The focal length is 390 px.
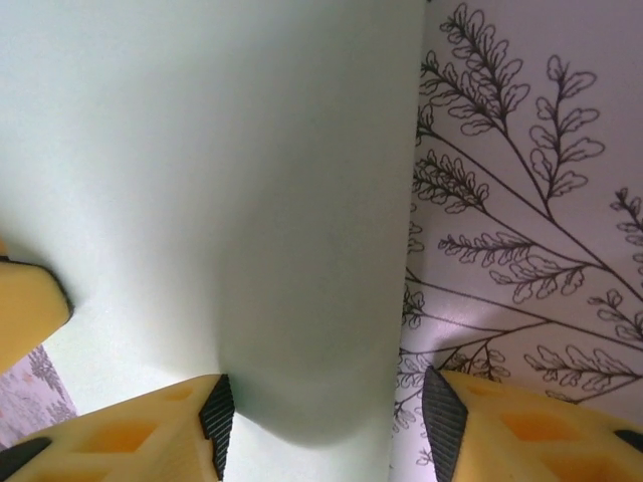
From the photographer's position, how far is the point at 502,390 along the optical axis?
0.253 feet

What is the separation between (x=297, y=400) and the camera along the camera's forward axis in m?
0.106

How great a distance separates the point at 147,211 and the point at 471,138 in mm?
83

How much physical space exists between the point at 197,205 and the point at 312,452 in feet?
0.250

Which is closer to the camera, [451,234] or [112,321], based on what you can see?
[451,234]

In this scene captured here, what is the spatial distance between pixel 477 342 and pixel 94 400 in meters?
0.154

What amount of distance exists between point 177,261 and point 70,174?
0.042 metres

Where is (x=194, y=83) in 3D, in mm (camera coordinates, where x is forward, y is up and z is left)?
(87, 35, 29)

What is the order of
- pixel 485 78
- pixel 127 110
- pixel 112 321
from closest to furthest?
pixel 485 78
pixel 127 110
pixel 112 321

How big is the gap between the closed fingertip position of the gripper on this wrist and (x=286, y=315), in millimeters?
20

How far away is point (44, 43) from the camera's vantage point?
100mm

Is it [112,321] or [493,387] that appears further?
[112,321]

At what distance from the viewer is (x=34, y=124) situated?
0.369ft

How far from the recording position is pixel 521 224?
73 millimetres

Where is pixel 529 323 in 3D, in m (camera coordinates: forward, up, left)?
(0.079, -0.017, -0.041)

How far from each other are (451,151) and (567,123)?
1.9 centimetres

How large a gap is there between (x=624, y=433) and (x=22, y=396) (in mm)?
394

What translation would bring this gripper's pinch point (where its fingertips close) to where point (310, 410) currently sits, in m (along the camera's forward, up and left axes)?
(0.013, -0.010, 0.005)

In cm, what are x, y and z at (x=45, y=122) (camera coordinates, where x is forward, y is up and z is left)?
(11.0, 3.4, 7.9)

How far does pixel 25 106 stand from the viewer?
11.2 centimetres

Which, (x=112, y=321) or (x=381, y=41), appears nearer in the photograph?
(x=381, y=41)

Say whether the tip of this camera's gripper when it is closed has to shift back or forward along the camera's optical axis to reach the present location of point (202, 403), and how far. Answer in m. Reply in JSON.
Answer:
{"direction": "back", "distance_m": 0.019}

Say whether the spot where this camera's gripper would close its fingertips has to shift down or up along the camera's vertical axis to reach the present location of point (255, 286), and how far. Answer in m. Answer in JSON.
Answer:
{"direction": "up", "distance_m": 0.024}

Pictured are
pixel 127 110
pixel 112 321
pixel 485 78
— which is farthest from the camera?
pixel 112 321

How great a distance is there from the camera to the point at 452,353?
9.1 centimetres

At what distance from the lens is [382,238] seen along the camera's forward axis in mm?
85

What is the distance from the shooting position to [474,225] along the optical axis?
77 millimetres
